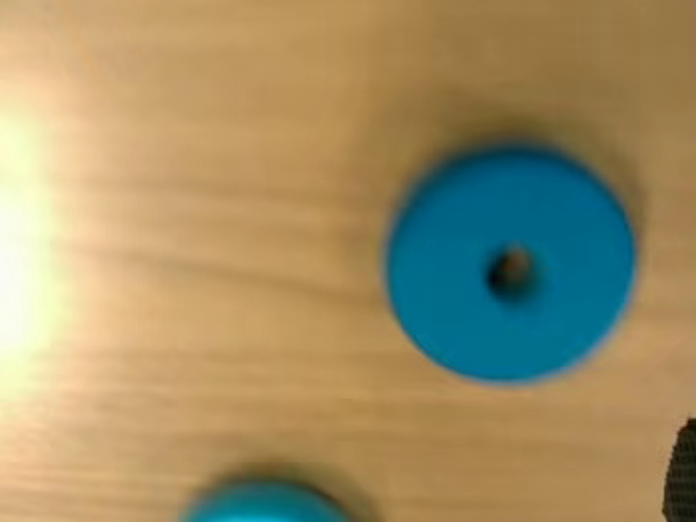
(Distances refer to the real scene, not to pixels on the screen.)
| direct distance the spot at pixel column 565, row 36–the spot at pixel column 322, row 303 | 102 millimetres |
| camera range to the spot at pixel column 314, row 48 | 209 millimetres |
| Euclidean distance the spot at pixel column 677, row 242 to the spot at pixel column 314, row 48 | 119 millimetres |
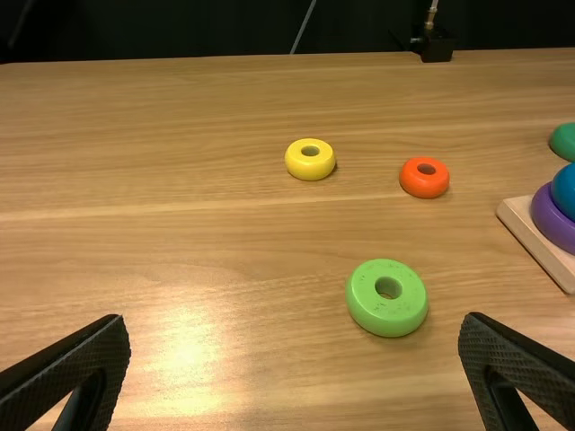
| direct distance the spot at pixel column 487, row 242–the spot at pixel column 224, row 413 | 229 millimetres |
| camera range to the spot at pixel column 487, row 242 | 278 millimetres |
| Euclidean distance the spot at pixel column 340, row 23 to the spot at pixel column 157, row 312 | 519 millimetres |
